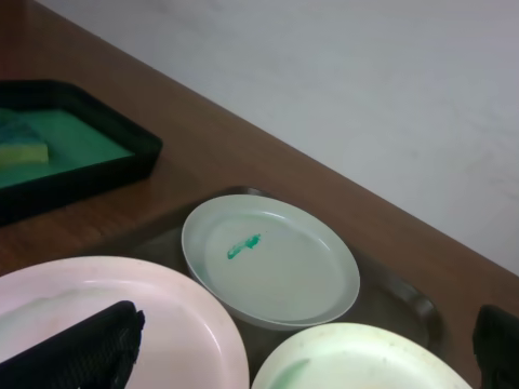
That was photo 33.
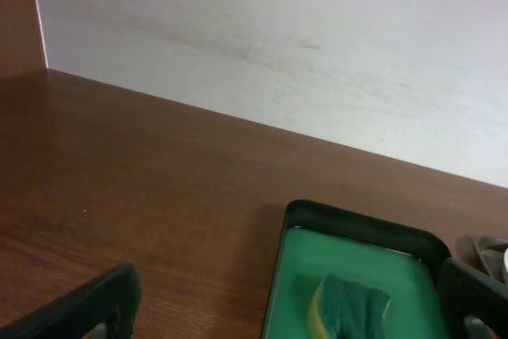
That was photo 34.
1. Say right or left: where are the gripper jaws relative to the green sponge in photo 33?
right
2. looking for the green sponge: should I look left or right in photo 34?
right
